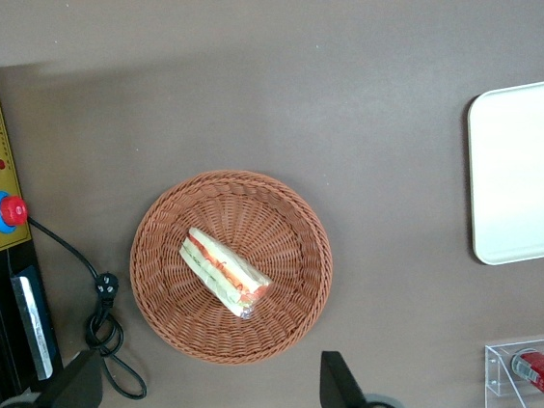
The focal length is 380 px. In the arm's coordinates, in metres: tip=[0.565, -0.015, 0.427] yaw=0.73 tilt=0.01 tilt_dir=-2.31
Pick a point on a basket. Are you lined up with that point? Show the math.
Basket: pixel (244, 209)
Going straight down, the gripper lands at: (233, 226)
Error right in the image ≈ 0.016 m
Error up in the image ≈ 0.025 m
Image right, in the arm's axes = (cos(yaw), sin(yaw)) = (cos(0.73), sin(0.73)) = (0.745, 0.667)
Image up, in the arm's axes = (-sin(yaw), cos(yaw)) = (-0.667, 0.745)
Move = error right * image right + error up * image up = 0.016 * (0.745, 0.667) + 0.025 * (-0.667, 0.745) = (-0.005, 0.029) m
Target = tip + move = (0.565, -0.015) + (-0.005, 0.029) = (0.560, 0.014) m
Length of the move = sqrt((-0.005)^2 + 0.029^2) = 0.029 m
Lined up (within 0.02 m)? 0.029 >= 0.02, so no
